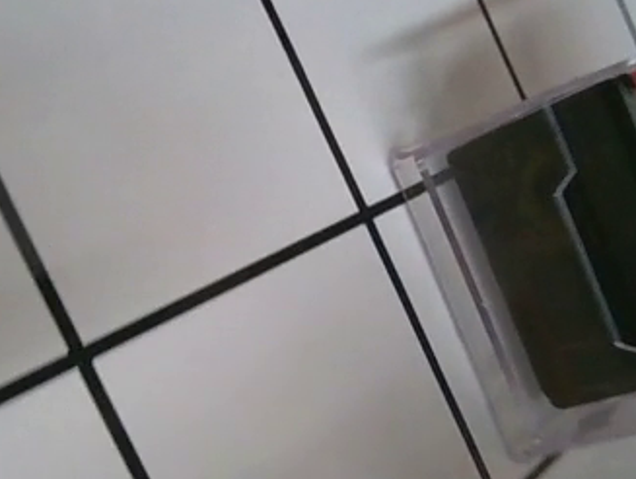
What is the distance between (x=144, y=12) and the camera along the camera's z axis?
20.5cm

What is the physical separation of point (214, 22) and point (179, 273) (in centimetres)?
7.4

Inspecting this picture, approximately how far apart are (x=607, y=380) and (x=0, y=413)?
174 mm

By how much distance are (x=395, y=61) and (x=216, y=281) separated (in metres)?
0.107

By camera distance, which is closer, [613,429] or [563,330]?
[563,330]

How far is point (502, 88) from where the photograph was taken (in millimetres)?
293

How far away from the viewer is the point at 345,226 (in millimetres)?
228

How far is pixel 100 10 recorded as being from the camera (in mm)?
197

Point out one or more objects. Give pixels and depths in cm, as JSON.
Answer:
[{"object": "credit cards", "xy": [617, 232], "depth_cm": 22.7}]

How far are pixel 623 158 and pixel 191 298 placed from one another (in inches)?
5.04

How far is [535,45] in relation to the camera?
31.4cm

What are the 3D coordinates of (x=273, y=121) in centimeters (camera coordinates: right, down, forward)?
(-1.3, -3.3, 22.2)

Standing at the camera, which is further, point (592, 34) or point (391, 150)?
point (592, 34)

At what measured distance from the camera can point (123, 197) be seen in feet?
0.613

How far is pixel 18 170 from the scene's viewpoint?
172 millimetres

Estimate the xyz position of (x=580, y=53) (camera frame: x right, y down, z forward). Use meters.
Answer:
(0.107, -0.076, 0.332)

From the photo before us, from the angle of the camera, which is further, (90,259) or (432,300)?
(432,300)

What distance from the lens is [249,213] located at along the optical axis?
0.685 ft
